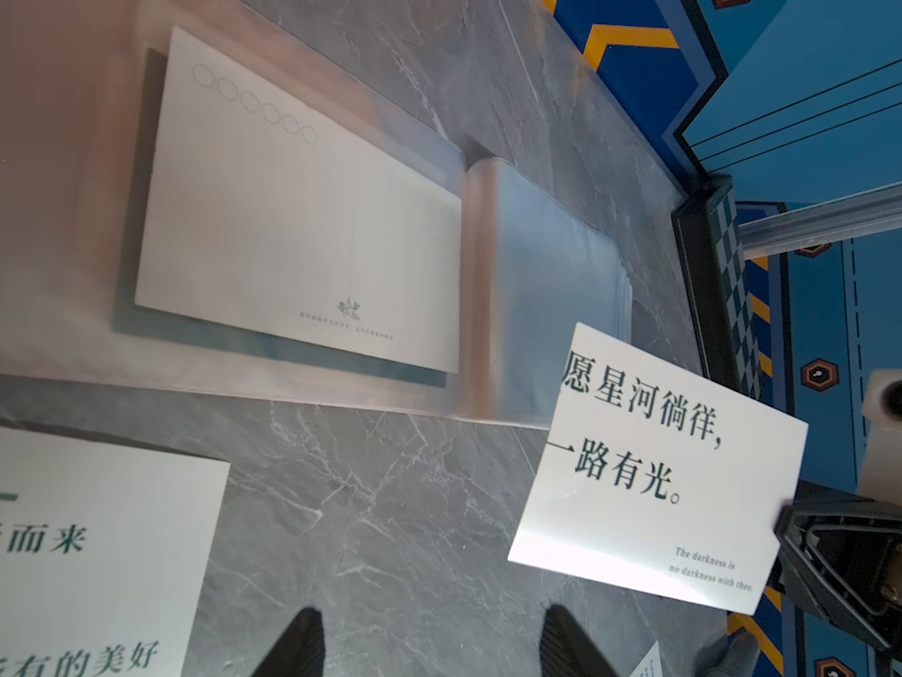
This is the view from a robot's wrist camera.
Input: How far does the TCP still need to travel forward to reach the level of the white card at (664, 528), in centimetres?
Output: 8.2 cm
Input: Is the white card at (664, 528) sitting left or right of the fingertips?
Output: right
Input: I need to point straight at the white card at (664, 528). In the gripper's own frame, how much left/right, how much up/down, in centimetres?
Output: 10.1 cm to the right and 5.3 cm down
